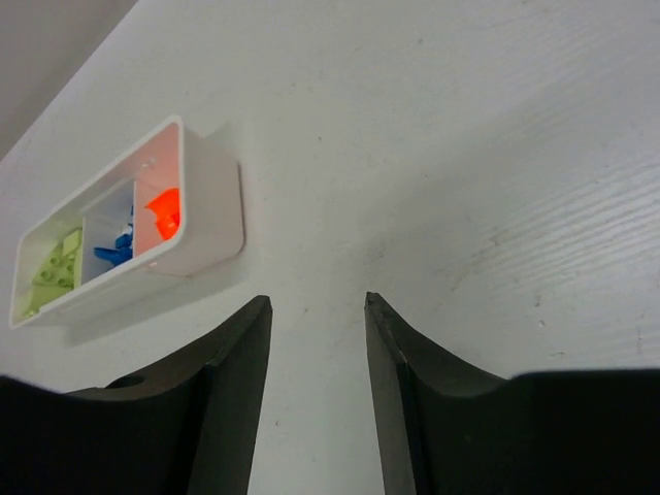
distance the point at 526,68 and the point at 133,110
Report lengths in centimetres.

around 41.2 cm

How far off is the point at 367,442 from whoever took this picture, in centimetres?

around 21.8 cm

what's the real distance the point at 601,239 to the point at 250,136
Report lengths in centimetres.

around 25.2 cm

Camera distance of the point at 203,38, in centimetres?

around 39.8 cm

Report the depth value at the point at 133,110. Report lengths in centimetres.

around 45.4 cm

